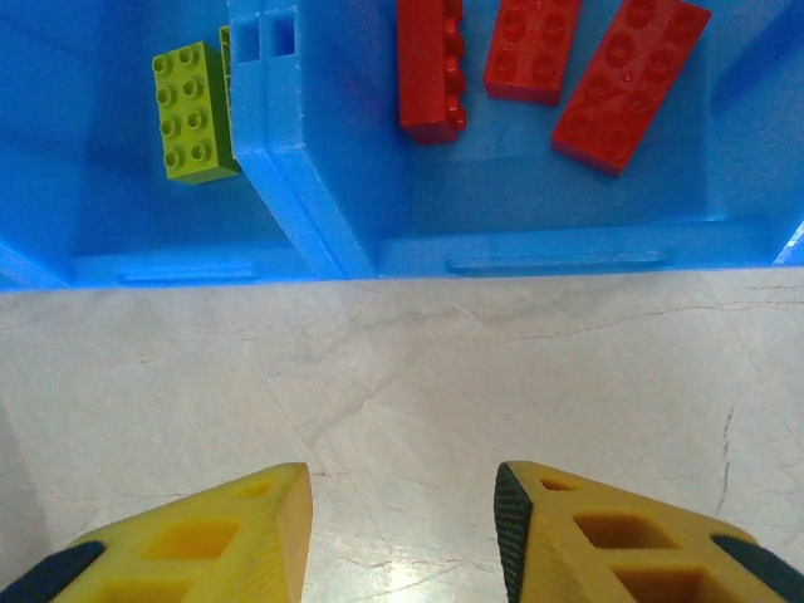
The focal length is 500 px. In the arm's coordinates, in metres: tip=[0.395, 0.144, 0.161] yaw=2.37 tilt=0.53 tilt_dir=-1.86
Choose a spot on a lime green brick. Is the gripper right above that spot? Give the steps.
Lime green brick: pixel (189, 74)
Where the gripper would land: (483, 378)
Gap right in the picture: about -0.141 m
Gap up in the picture: about 0.152 m
Picture right, in the arm's axes = (cos(yaw), sin(yaw)) = (cos(2.37), sin(2.37)) = (-0.717, 0.697)
Picture up, in the arm's axes = (-sin(yaw), cos(yaw)) = (-0.697, -0.717)
Move = gap right * picture right + gap up * picture up = -0.141 * (-0.717, 0.697) + 0.152 * (-0.697, -0.717) = (-0.005, -0.207) m
Target = tip + move = (0.395, 0.144) + (-0.005, -0.207) = (0.390, -0.063) m
Distance to move = sqrt((-0.005)^2 + (-0.207)^2) = 0.207 m
Lined up (within 0.02 m)? 0.207 >= 0.02, so no
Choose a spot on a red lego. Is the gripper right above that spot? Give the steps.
Red lego: pixel (651, 37)
Where the gripper would land: (483, 378)
Gap right in the picture: about 0.069 m
Gap up in the picture: about 0.137 m
Picture right, in the arm's axes = (cos(yaw), sin(yaw)) = (cos(2.37), sin(2.37)) = (-0.717, 0.697)
Picture up, in the arm's axes = (-sin(yaw), cos(yaw)) = (-0.697, -0.717)
Move = gap right * picture right + gap up * picture up = 0.069 * (-0.717, 0.697) + 0.137 * (-0.697, -0.717) = (-0.145, -0.050) m
Target = tip + move = (0.395, 0.144) + (-0.145, -0.050) = (0.250, 0.094) m
Distance to move = sqrt((-0.145)^2 + (-0.050)^2) = 0.153 m
Lined up (within 0.02 m)? 0.153 >= 0.02, so no
